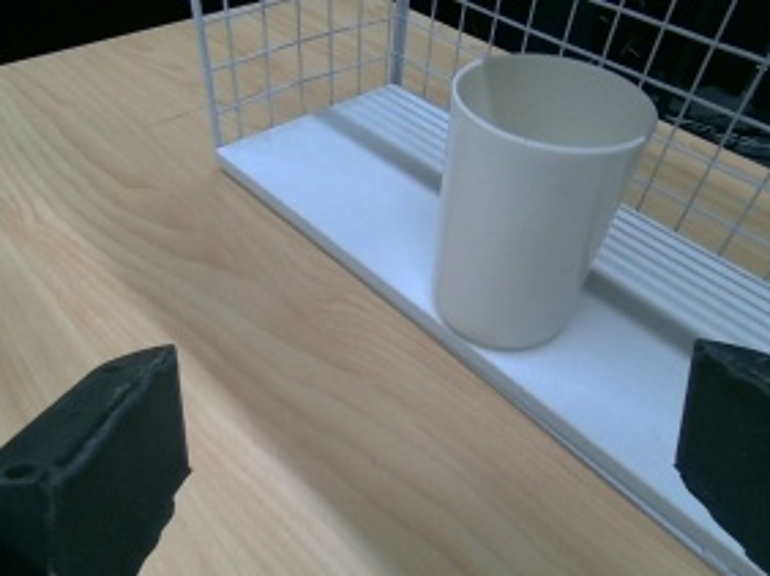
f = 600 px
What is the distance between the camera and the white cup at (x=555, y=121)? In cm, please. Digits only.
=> 24.3
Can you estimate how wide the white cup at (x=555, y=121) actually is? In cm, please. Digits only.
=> 6.3
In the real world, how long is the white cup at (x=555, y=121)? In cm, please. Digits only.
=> 11.7
